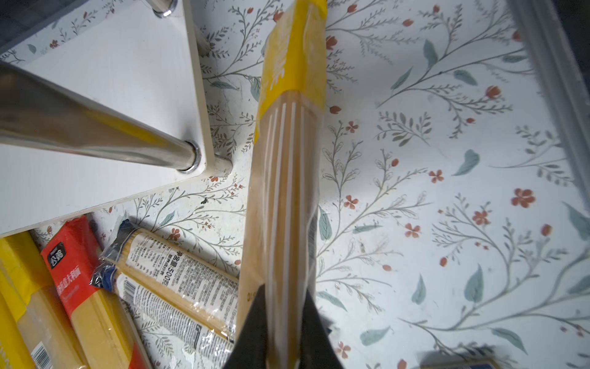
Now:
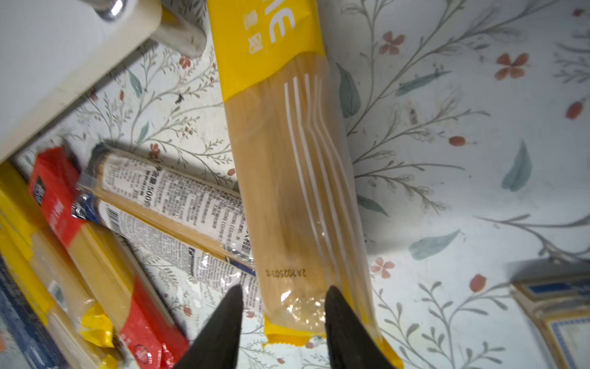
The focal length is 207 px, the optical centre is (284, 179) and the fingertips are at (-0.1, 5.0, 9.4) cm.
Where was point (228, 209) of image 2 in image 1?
[233, 296]
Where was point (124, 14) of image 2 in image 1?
[197, 170]
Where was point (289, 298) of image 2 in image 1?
out of view
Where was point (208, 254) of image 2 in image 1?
[212, 331]
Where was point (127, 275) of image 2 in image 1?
[127, 342]
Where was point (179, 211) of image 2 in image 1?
[193, 293]
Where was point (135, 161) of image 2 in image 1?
[160, 244]
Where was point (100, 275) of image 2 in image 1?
[101, 342]
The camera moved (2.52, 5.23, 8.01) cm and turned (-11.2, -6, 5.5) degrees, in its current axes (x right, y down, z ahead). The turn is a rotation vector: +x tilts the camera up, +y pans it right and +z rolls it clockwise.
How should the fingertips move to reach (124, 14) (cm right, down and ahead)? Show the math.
In image 1: (197, 170)
Lens distortion: small, but non-square pixels can throw off triangulation
Depth ≈ 11.9 cm
Right of the camera ≈ -9.2 cm
Down from the camera ≈ -8.9 cm
From the fingertips = (right, down, depth) - fingertips = (-9.2, -8.9, 11.9) - (-0.1, 5.0, 9.4) = (-9.1, -13.9, 2.5) cm
Would closing now pinch that exact spot? no
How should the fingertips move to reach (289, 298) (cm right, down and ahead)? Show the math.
In image 1: out of view, so can't triangulate
Depth ≈ 10.8 cm
Right of the camera ≈ 0.2 cm
Down from the camera ≈ 5.8 cm
From the fingertips = (right, down, depth) - fingertips = (0.2, 5.8, 10.8) - (-0.1, 5.0, 9.4) = (0.3, 0.8, 1.4) cm
Would closing now pinch that exact spot? maybe
